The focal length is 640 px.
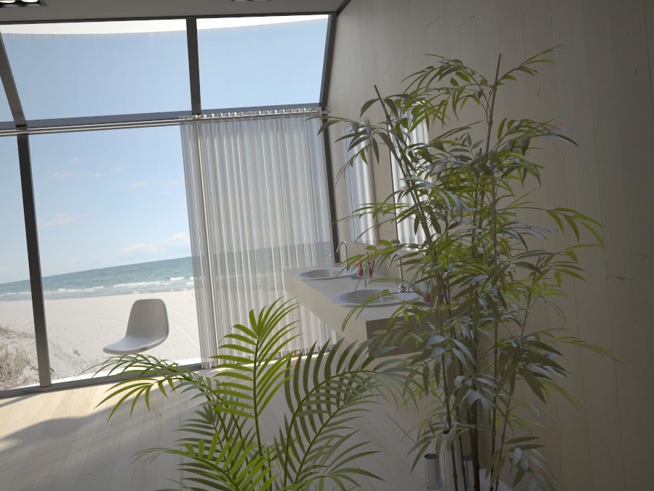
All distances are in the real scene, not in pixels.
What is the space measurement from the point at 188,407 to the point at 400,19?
2885mm

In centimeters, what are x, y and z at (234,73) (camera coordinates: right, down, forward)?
(-224, -414, 1518)

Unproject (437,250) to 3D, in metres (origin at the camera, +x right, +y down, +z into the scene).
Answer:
(0.30, 0.01, 1.77)

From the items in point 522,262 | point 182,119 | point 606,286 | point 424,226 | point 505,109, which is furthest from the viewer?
point 182,119

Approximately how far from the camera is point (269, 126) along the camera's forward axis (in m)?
5.35

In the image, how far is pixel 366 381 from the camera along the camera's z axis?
5.73ft

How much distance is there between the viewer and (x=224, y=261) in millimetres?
5268

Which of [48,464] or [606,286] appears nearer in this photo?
[606,286]

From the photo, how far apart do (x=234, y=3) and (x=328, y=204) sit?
184 cm

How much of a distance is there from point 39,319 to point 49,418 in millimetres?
957

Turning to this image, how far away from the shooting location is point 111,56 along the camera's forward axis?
1470 cm

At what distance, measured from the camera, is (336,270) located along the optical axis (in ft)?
16.1

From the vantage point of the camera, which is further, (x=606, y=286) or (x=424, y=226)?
(x=606, y=286)

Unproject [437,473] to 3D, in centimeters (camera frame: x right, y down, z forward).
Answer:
(50, 103, 300)

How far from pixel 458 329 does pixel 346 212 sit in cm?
320

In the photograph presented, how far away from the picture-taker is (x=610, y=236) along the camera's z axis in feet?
6.71

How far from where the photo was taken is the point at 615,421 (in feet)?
7.05

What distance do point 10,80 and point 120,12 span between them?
1.04 meters

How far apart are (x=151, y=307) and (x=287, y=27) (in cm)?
1165

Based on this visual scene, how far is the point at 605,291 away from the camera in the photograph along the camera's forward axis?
2.11 metres

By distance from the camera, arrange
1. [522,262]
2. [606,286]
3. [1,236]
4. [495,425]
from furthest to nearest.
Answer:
[1,236] → [606,286] → [495,425] → [522,262]

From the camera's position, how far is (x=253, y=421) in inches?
160
